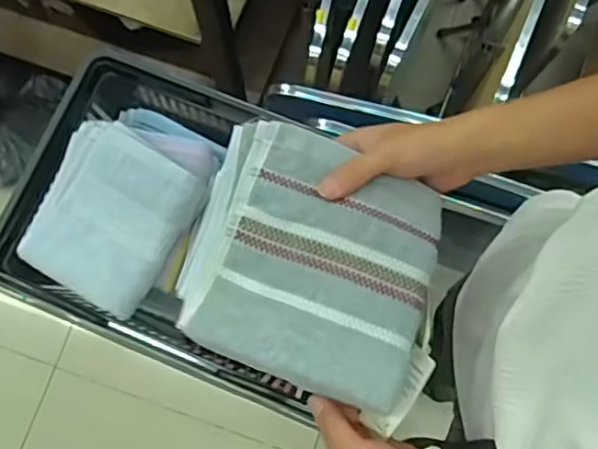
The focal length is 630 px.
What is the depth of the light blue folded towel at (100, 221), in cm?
73.7
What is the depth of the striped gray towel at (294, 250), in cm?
47.7
